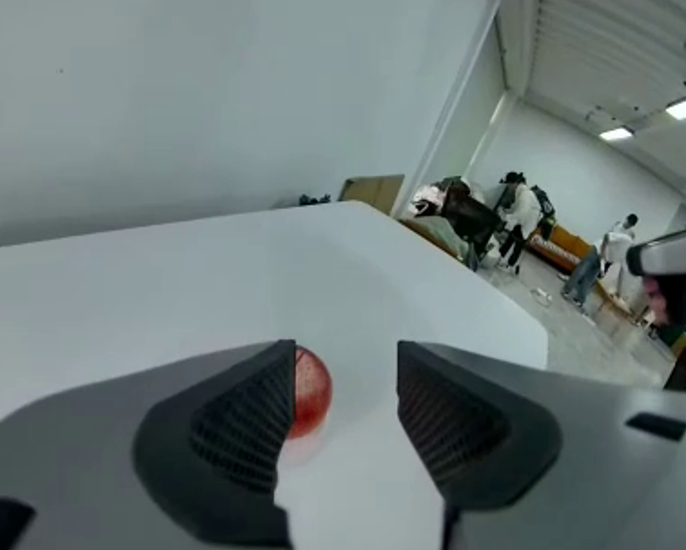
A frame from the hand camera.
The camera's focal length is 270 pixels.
**depth from camera for the point at (333, 146)
Use centimetres.**
~79.8 cm.

**Find the distance between the point at (501, 135) and the camera. Use centimetres.**
~400.5 cm.

**Length of the straight line joining the point at (333, 146) and the point at (436, 80)? Use centimetres.**
~79.4 cm.

**How far does the point at (550, 153) lie from the point of view of this shot? Use centimetres.**
~379.2 cm.

**What's the straight distance from the point at (501, 135) over to the point at (285, 19)? Use centimetres.**
~504.8 cm.

**which one is more distant the point at (285, 247) or the point at (534, 140)**
The point at (534, 140).

